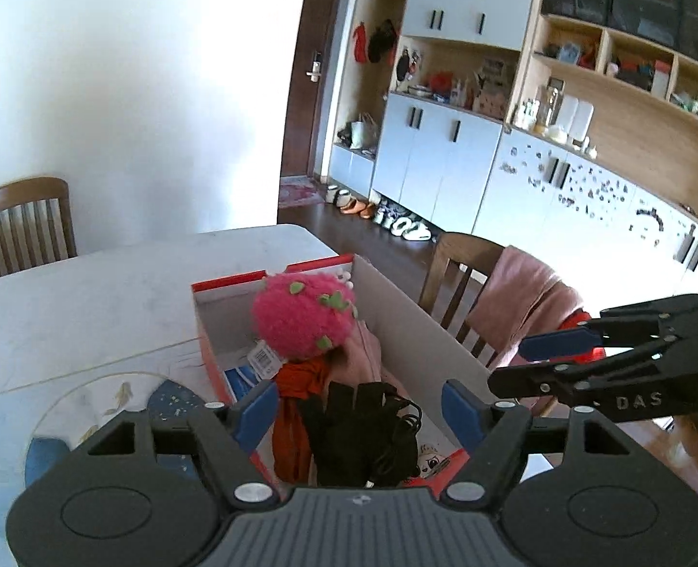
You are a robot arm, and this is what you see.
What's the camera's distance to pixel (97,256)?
1.8ft
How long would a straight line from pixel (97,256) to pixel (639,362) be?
2.4ft
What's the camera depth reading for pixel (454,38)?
5.9ft
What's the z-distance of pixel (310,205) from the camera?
9.3ft
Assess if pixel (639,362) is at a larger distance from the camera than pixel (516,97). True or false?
False
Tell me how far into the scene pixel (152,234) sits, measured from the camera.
4.0ft
